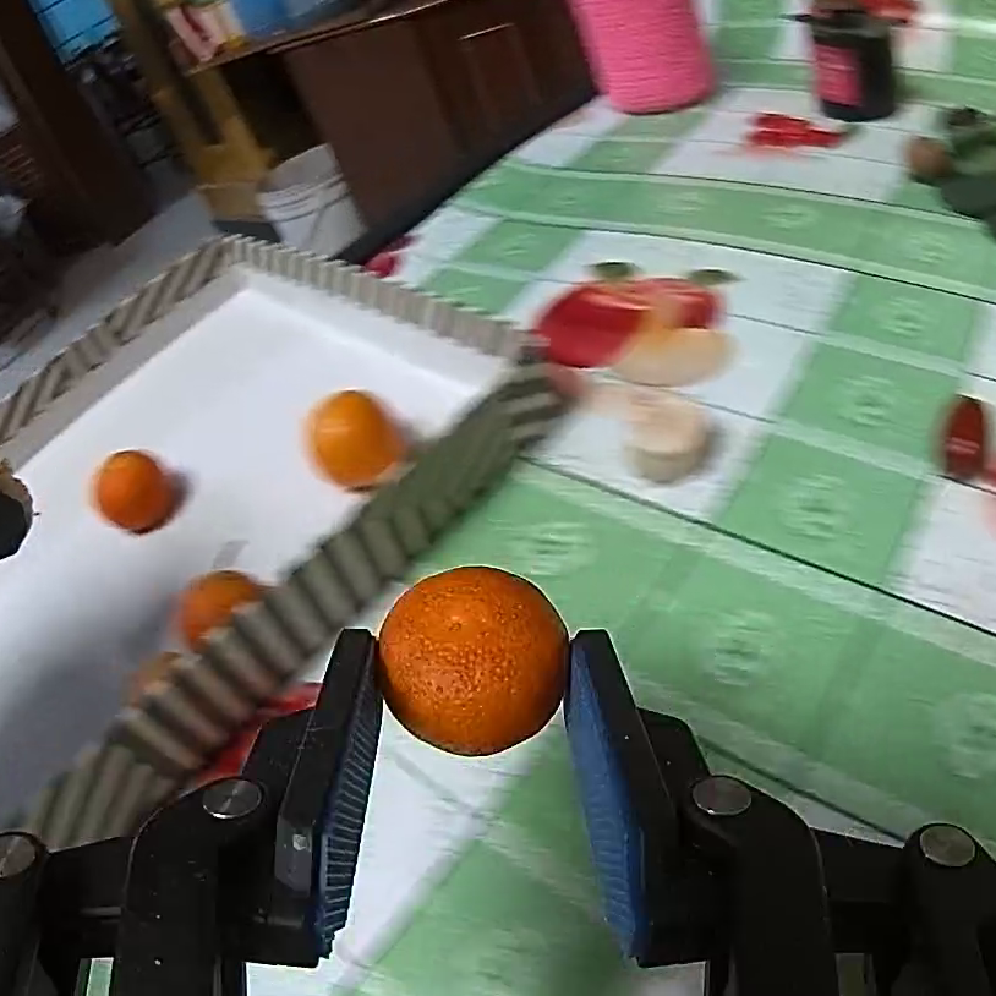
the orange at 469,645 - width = 3 cm
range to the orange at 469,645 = 11 cm
